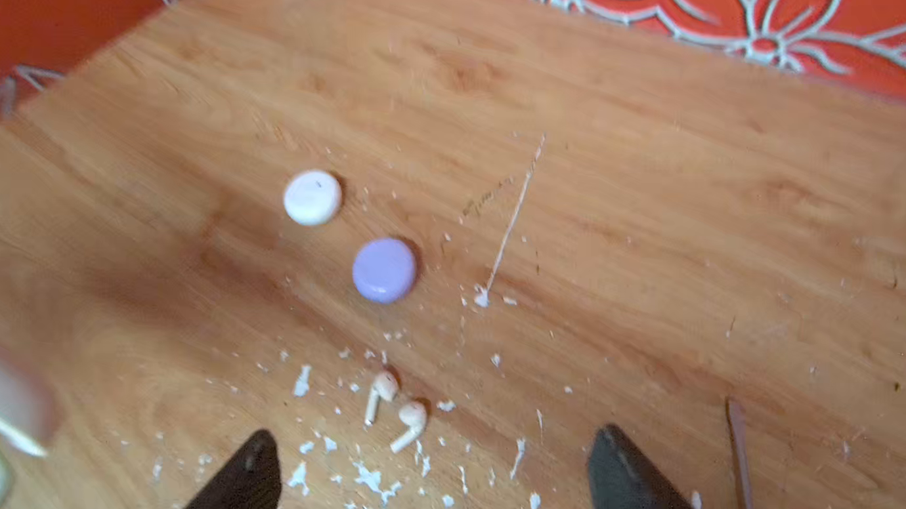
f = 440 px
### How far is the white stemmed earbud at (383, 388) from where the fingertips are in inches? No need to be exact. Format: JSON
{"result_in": 8}

